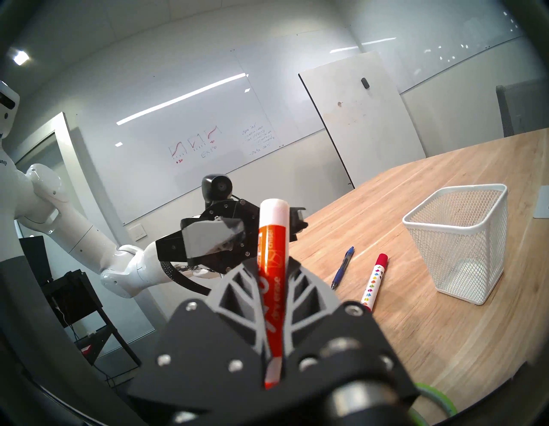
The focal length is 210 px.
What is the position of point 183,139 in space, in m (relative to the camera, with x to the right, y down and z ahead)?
(-0.828, -0.639, 1.904)

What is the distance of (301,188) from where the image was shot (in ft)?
7.354

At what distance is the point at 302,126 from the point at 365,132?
2.256ft

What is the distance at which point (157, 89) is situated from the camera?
5.986ft

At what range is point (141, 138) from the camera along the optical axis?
1.793 metres

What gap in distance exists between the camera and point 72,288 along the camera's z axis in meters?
1.106

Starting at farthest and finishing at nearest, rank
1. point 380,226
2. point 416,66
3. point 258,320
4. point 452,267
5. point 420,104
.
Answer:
point 420,104
point 416,66
point 380,226
point 452,267
point 258,320

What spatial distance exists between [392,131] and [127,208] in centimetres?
290.5

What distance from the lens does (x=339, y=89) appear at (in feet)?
6.859

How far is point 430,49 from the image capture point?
1.765 metres

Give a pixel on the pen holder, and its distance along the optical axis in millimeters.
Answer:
(457, 244), 174 millimeters

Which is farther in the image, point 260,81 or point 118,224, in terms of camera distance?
point 260,81

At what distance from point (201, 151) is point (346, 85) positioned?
1.668 meters

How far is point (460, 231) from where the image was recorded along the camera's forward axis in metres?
0.163

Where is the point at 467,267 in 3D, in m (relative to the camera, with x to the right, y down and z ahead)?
(0.197, 0.061, 0.176)

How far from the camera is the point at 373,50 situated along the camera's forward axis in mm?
2369

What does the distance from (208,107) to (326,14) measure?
2.092 m

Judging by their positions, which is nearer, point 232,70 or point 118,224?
point 118,224
